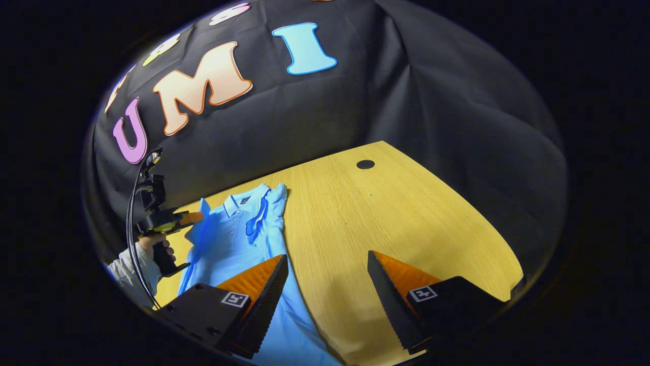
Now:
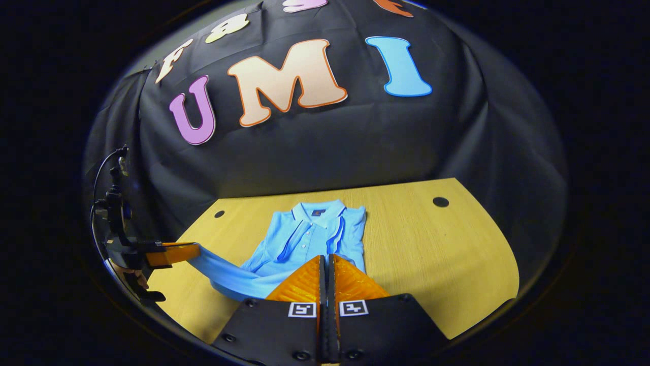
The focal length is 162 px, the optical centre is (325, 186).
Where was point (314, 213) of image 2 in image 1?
[242, 202]
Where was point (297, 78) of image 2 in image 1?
[207, 81]
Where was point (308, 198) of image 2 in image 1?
[239, 189]
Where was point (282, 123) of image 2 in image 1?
[199, 125]
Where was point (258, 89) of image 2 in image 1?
[176, 99]
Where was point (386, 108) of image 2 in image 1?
[291, 88]
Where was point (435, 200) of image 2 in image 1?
[360, 164]
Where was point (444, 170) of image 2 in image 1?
[370, 135]
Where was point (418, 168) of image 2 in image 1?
[338, 138]
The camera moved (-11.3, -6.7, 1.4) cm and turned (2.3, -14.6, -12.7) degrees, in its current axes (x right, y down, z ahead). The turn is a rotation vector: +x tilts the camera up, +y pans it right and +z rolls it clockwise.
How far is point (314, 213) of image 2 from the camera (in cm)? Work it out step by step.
Match in image 1: (242, 202)
Lens distortion: too large to triangulate
Estimated depth ≈ 50.9 cm
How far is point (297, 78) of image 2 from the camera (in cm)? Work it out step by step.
Match in image 1: (207, 81)
Lens distortion: too large to triangulate
Estimated depth ≈ 38.3 cm
